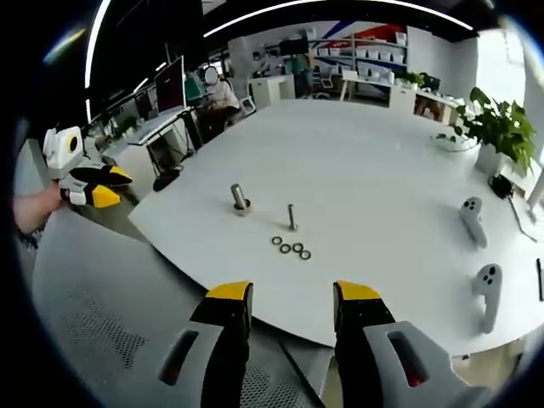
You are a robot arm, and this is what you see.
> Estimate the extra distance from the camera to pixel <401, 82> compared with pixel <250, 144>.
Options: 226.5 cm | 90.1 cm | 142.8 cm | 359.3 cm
142.8 cm
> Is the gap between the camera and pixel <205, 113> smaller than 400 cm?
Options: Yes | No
Yes
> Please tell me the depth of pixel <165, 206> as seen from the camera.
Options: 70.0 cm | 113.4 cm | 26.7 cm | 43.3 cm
43.3 cm
